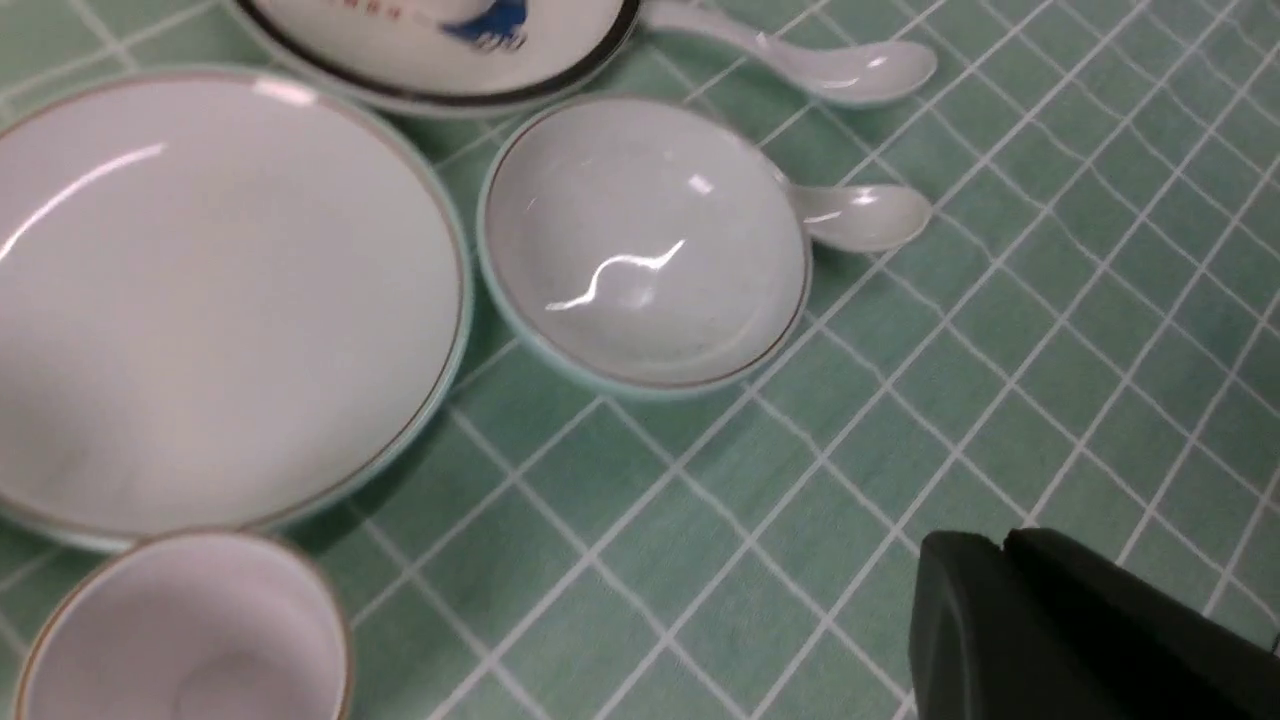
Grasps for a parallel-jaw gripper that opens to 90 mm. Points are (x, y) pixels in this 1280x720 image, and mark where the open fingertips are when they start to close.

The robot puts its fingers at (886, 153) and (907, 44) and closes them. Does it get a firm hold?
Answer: Yes

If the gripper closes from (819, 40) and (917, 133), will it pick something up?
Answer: No

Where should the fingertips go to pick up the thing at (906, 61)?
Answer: [[855, 28], [870, 147]]

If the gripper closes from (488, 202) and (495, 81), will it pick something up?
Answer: No

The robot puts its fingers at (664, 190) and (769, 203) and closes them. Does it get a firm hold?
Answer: No

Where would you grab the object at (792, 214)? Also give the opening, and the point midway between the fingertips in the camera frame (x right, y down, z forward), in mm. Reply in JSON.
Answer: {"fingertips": [[499, 361], [561, 318]], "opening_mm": 31, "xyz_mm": [-43, -12, 346]}

